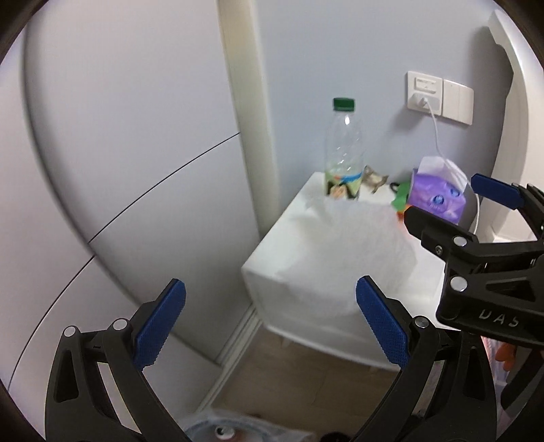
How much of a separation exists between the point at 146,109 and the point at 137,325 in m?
0.309

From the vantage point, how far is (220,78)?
36.6 cm

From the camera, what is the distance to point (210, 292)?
1.536 feet

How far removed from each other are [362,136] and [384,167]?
3.70 inches

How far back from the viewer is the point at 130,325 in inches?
2.40

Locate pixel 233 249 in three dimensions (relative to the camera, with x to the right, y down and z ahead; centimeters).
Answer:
(-9.4, 7.6, 54.0)

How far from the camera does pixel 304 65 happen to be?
0.380 meters

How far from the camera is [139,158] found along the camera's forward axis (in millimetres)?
260

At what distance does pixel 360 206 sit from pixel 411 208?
17.2 cm

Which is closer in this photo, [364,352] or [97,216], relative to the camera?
[97,216]

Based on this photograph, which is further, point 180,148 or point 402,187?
point 402,187

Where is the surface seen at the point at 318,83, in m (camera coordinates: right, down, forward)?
(0.111, -0.316, 0.398)

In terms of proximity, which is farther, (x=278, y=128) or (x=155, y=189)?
(x=278, y=128)

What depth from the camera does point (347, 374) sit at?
0.562 meters

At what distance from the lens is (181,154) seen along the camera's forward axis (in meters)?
0.335

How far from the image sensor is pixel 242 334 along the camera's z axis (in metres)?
0.628

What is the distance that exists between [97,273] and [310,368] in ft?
2.370

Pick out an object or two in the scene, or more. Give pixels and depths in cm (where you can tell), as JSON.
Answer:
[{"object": "white cable", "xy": [436, 129]}, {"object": "bin", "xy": [217, 430]}, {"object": "small white tabletop", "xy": [306, 258], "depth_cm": 32.0}, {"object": "clear plastic bottle", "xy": [343, 153]}]
